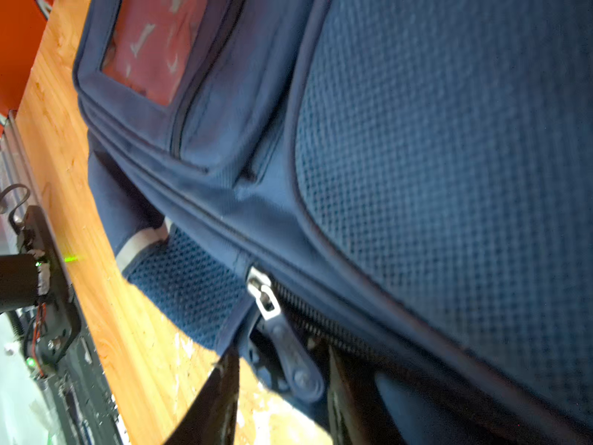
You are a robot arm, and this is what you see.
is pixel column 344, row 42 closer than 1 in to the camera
no
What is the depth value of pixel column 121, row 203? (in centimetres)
13.8 cm
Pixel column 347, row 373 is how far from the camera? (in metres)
0.078 m
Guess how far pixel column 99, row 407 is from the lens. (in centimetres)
25.5 cm
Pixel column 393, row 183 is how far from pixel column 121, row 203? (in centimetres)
14.6 cm
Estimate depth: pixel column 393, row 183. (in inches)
2.6 in
